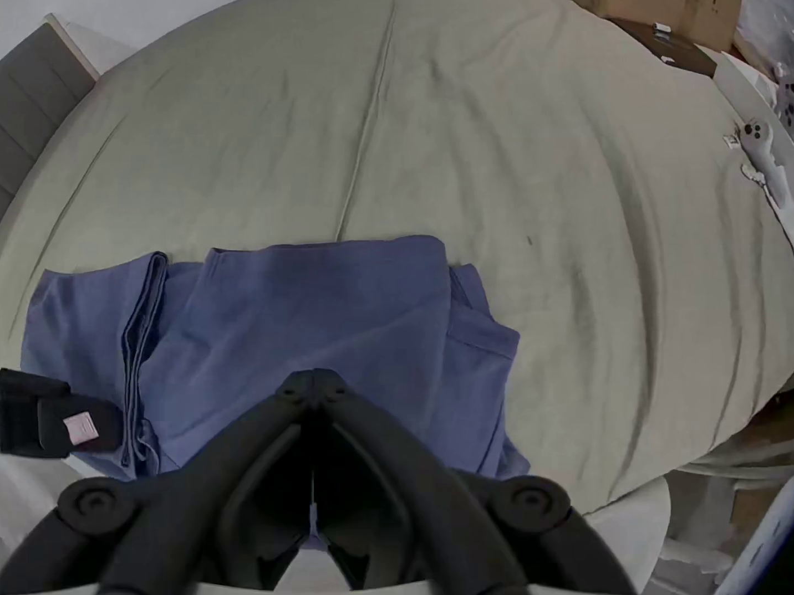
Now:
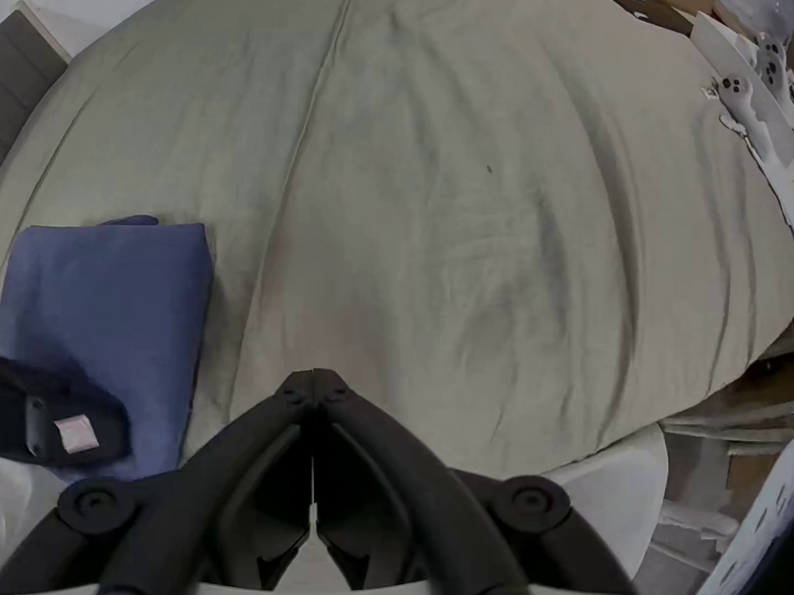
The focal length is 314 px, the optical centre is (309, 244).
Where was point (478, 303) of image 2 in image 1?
[513, 375]
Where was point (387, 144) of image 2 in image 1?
[433, 210]
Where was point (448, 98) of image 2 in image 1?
[491, 162]
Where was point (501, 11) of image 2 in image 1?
[538, 62]
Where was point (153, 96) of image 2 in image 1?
[188, 132]
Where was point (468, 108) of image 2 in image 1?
[510, 174]
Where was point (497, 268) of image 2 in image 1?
[532, 341]
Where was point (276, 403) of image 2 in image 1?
on the gripper
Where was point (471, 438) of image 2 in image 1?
hidden
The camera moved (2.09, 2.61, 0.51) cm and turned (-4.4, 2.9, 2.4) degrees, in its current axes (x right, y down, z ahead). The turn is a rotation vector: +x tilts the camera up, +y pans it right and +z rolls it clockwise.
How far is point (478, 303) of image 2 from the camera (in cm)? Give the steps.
Same point in image 1: (513, 375)
Lens distortion: too large to triangulate
Depth ≈ 14.7 cm
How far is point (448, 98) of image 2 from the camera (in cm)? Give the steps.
Same point in image 1: (491, 162)
Lens distortion: too large to triangulate
Depth ≈ 21.0 cm
